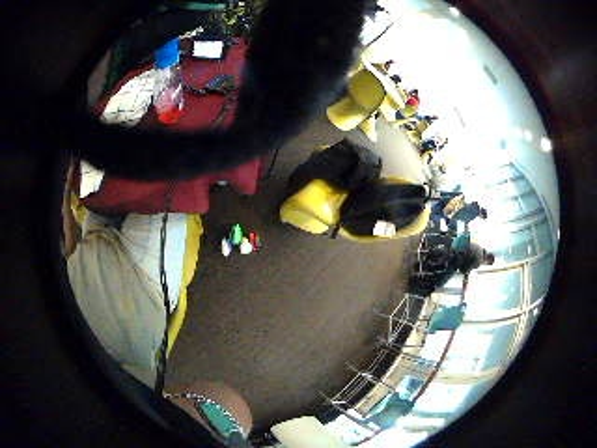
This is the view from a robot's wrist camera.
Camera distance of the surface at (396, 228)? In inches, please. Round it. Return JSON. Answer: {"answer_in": 24}
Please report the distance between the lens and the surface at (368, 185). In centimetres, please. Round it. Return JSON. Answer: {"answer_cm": 73}
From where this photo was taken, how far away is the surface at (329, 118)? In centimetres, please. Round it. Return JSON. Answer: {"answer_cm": 160}
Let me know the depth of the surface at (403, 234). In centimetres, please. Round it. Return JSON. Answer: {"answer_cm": 62}
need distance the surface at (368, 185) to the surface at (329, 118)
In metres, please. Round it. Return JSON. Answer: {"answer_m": 1.41}
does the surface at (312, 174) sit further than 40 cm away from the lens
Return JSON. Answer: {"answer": true}
